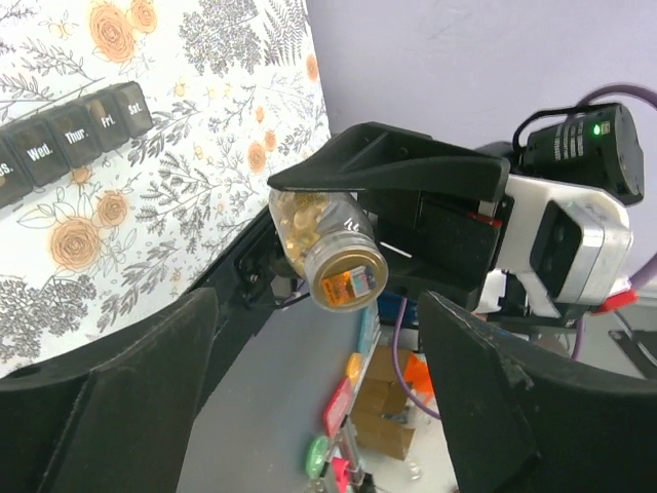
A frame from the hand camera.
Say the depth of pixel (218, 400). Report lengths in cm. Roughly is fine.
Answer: 48 cm.
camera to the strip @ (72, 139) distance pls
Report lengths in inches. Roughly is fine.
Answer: 11 in.
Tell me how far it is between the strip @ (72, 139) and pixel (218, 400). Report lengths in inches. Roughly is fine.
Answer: 13 in.
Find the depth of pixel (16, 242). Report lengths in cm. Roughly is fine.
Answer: 27 cm.
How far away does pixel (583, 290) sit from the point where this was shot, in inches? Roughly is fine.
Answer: 8 in.
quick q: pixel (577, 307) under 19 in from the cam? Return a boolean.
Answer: True
